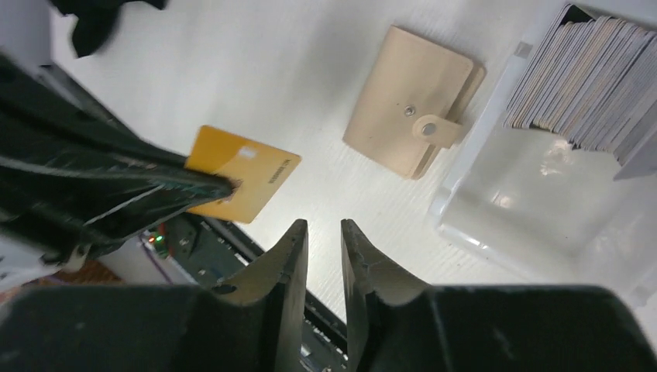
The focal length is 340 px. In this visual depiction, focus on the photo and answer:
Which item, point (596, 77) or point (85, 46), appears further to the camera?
point (85, 46)

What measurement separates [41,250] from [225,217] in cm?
9.7

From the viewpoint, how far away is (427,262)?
32.1cm

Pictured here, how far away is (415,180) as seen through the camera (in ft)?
0.986

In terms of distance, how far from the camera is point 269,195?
21.2cm

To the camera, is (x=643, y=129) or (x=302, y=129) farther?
(x=302, y=129)

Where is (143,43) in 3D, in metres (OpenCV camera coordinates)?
(-0.229, -0.181, 0.416)

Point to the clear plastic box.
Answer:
[526,209]

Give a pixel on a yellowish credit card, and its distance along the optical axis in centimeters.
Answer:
(249, 175), 19.4 centimeters

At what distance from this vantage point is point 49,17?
1.660 feet

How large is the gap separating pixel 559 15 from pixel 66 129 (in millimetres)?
242

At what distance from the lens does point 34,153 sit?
14.7 cm

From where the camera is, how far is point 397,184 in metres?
0.310

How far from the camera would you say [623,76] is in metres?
0.152

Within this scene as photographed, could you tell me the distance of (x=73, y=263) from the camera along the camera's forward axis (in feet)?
0.601

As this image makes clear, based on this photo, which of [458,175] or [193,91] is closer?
[458,175]

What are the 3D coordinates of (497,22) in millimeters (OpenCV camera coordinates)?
(120, -115, 233)

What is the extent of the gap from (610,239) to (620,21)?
0.536ft

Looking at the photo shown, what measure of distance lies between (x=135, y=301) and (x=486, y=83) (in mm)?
271
